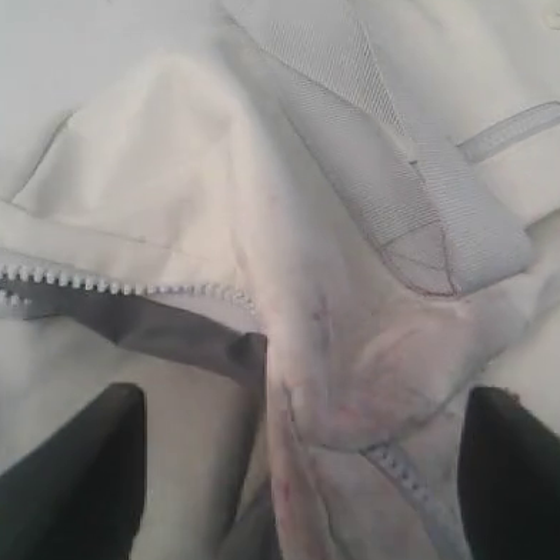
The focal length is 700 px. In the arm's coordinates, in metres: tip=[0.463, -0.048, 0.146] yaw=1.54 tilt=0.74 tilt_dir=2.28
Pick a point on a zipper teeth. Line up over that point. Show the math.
Zipper teeth: at (542, 116)
Going straight down, the gripper lands at: (69, 376)
Error right in the picture: about 0.164 m
Error up in the picture: about 0.100 m
Picture right, in the arm's axes = (cos(yaw), sin(yaw)) = (cos(1.54), sin(1.54)) = (0.031, 1.000)
Picture up, in the arm's axes = (-sin(yaw), cos(yaw)) = (-1.000, 0.031)
Move = error right * picture right + error up * picture up = 0.164 * (0.031, 1.000) + 0.100 * (-1.000, 0.031) = (-0.095, 0.167) m
Goal = tip + move = (0.463, -0.048) + (-0.095, 0.167) = (0.368, 0.119) m
Distance to move = sqrt((-0.095)^2 + 0.167^2) = 0.192 m
Lined up already (within 0.02 m)? 0.192 >= 0.02, so no
